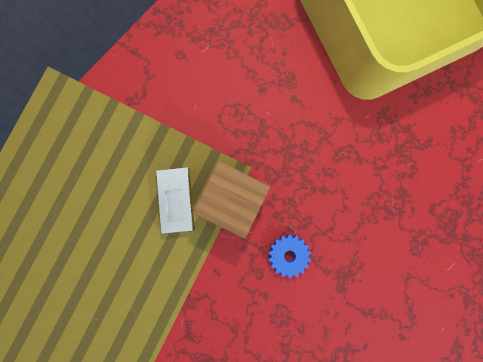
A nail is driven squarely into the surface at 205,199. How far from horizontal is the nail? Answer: 90°.
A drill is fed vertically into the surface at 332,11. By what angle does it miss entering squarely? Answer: 90°.
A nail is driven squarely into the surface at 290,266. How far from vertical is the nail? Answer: 1°.
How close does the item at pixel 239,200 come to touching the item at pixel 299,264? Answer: 31 mm.
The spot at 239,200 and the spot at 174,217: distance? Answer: 86 mm.
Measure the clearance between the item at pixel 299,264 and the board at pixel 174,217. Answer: 82 mm.
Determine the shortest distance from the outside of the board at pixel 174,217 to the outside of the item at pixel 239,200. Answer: 7 mm.
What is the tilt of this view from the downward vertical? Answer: 3°.
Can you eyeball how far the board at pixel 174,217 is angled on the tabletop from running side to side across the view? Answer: 84°.
